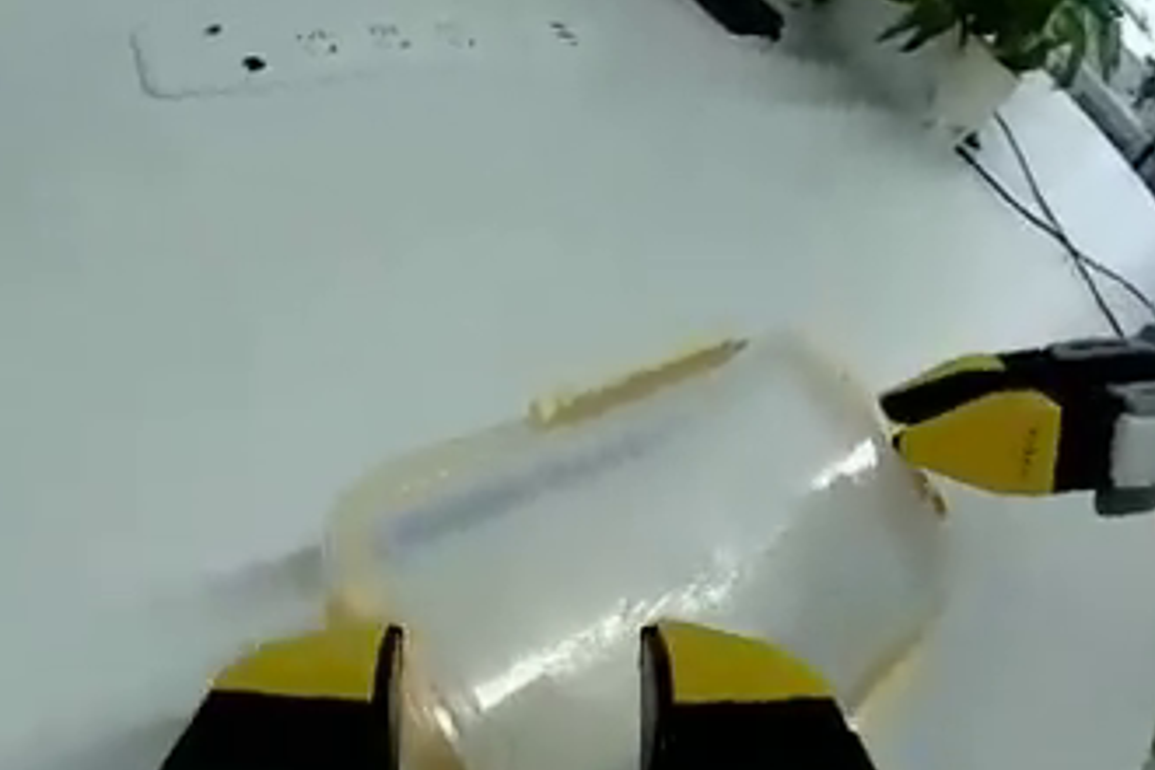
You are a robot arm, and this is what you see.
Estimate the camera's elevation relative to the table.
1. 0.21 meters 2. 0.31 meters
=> 1
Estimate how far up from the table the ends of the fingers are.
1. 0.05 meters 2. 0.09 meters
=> 2
